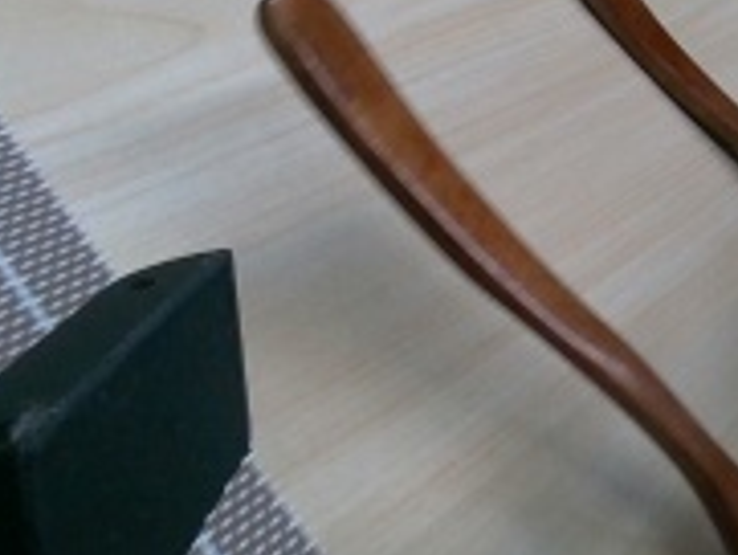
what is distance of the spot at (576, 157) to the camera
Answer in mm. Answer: About 207 millimetres.
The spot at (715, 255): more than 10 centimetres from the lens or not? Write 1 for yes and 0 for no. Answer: 1
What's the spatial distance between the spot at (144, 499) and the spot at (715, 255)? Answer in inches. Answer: About 6.5 inches.
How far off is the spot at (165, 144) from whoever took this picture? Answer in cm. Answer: About 16.7 centimetres.
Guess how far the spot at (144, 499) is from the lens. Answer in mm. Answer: About 80 millimetres.
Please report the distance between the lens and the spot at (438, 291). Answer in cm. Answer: About 17.1 centimetres.
